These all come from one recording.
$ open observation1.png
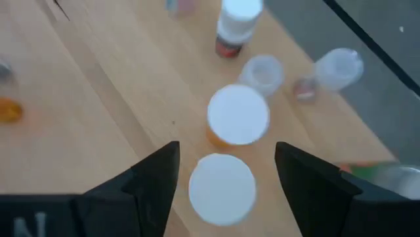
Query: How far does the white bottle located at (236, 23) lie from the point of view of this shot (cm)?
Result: 16.6 cm
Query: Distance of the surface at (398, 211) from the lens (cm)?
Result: 4.6 cm
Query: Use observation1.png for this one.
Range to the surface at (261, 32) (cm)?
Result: 23.3 cm
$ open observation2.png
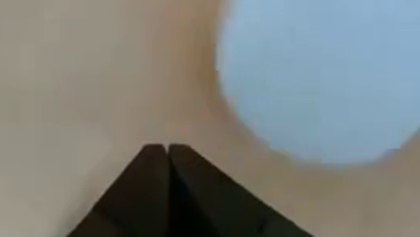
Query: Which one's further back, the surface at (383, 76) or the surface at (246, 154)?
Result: the surface at (246, 154)
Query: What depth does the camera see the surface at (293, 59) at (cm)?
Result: 10.9 cm
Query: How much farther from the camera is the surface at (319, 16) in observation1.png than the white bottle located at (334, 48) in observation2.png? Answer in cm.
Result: 110.0 cm
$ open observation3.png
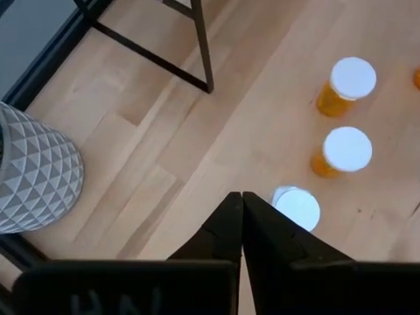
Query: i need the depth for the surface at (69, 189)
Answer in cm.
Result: 31.6 cm
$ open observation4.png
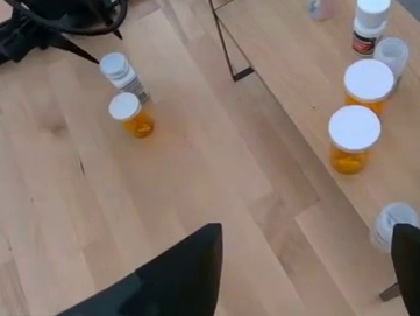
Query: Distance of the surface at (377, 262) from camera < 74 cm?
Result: yep
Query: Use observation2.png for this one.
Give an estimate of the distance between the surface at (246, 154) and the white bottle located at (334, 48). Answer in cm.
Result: 7.5 cm
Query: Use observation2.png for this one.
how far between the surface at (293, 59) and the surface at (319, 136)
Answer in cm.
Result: 1.6 cm
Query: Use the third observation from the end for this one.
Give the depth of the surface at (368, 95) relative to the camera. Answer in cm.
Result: 11.1 cm
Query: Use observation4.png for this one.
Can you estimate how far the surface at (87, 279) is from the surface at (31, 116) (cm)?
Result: 31.0 cm
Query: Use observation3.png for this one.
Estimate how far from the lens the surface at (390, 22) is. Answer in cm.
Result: 37.6 cm
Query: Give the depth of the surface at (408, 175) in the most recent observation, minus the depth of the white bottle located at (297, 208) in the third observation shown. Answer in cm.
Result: 9.6 cm
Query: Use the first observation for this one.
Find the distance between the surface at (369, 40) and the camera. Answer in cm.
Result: 119.6 cm
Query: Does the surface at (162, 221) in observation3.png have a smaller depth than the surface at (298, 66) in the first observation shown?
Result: nope
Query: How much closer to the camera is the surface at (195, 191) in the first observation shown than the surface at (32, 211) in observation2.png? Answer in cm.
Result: 4.4 cm
